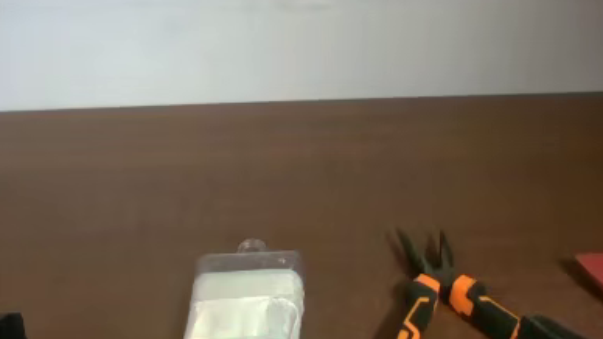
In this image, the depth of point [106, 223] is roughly 40.6 centimetres.
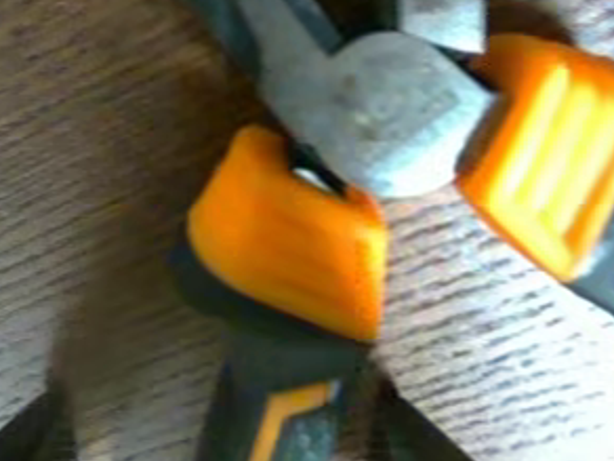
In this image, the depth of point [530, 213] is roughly 6.6 centimetres.
